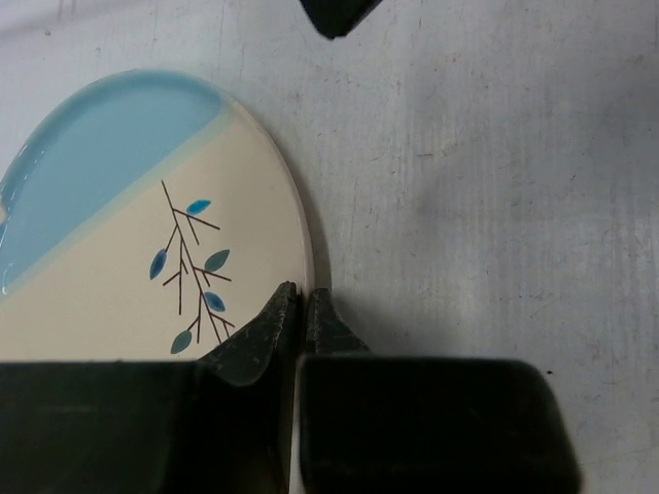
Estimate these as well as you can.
How far off is the surface at (67, 308) from the surface at (296, 152)? Tell me briefly. Roughly 14.4 cm.
Say how far the surface at (470, 278) is from the surface at (308, 267). Tell me briefly. About 5.9 cm.
farther from camera: the surface at (91, 288) than the surface at (223, 353)? Reply YES or NO. YES
From the camera, how far is the surface at (67, 308)? Answer in a sentence. The surface at (67, 308) sits about 20.6 cm away.
Give me the difference in range between the surface at (114, 103) and the surface at (470, 278), the first being farther. Tell me briefly. Roughly 7.0 cm farther from the camera.
Find the distance between the surface at (308, 267) and the camera. Answer in a sentence. It's roughly 15.7 cm from the lens.
Give the depth of the surface at (296, 152) relative to the camera. Tell me briefly. 16.8 cm.
